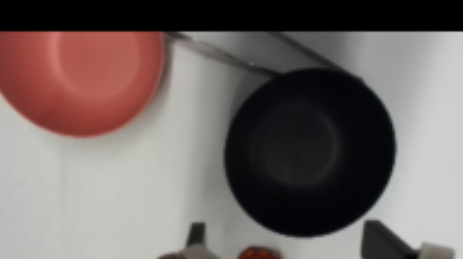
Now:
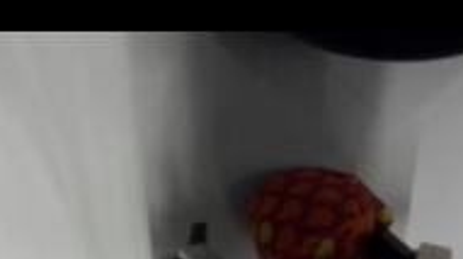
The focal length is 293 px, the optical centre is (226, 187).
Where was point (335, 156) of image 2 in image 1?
[275, 244]
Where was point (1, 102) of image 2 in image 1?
[147, 202]
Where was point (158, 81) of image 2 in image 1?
[210, 205]
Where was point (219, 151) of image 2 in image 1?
[228, 234]
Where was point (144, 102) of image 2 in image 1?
[202, 212]
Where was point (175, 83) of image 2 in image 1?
[216, 207]
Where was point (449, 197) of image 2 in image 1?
out of view
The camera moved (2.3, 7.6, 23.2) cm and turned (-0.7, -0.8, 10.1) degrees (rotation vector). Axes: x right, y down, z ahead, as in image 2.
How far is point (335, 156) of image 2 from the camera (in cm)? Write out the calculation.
Match in image 1: (275, 244)
Lens distortion: small
With the camera's turn undone = (275, 244) rotated by (0.7, 0.8, -10.1) degrees = (288, 231)
Disparity in y = 231 - 156 = 75 px
Pixels from centre = 231 - 187 = 44 px
Depth = (focal length · move down - pixels from centre · move ahead) / disparity = (293 · 7.6 - 44 · 23.2) / 75 = (2226.8 - 1020.8) / 75 = 1206 / 75 = 16.1 cm
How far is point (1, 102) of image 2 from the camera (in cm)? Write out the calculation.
Match in image 1: (147, 202)
Lens distortion: small
With the camera's turn undone = (147, 202) rotated by (0.7, 0.8, -10.1) degrees = (155, 212)
Disparity in x = 155 - 1 = 154 px
Pixels from centre = 155 - 226 = -71 px
Depth = (focal length · move right - pixels from centre · move ahead) / disparity = (293 · 2.3 - (-71) · 23.2) / 154 = (673.9 - (-1647.2)) / 154 = 2321.1 / 154 = 15.1 cm
